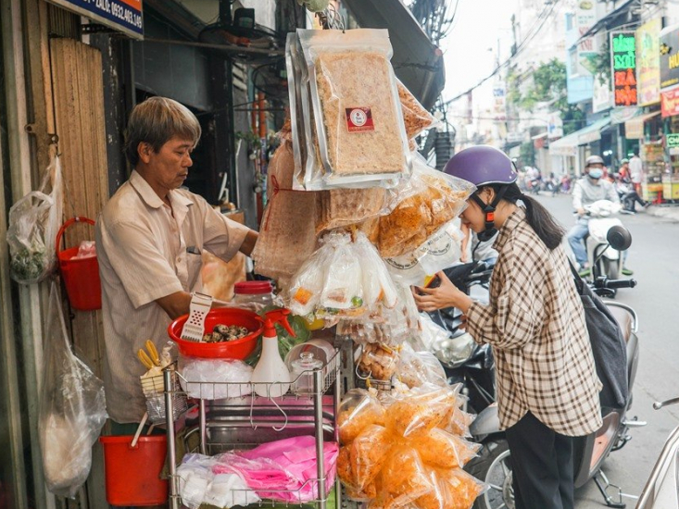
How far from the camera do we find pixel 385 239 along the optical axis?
225 cm

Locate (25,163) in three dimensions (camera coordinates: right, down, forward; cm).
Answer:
(-140, -41, 310)

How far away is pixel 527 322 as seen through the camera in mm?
2662

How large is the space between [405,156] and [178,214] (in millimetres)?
1210

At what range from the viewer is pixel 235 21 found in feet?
20.1

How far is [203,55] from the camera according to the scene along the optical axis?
753 cm

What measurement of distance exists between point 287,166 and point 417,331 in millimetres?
754

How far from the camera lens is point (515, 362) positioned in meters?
2.82

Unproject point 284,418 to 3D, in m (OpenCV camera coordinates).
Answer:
(-0.17, 0.52, 2.21)

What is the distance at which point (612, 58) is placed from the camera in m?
25.8

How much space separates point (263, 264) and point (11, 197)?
1.49 m

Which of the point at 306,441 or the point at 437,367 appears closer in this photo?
the point at 306,441

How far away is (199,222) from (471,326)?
1231mm

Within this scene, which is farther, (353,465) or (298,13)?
(298,13)

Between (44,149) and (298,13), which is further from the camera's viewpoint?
(298,13)

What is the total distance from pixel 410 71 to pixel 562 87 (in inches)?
1404

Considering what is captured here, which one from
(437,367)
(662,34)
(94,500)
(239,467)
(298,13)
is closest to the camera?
(239,467)

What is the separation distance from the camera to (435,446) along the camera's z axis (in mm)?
2269

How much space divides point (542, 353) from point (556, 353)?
53mm

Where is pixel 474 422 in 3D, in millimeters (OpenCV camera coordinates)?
(719, 895, 3703)

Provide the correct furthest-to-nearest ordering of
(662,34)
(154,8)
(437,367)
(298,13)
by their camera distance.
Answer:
(662,34) > (298,13) > (154,8) > (437,367)

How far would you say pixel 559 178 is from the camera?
43.9 metres

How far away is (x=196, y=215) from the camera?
2989mm
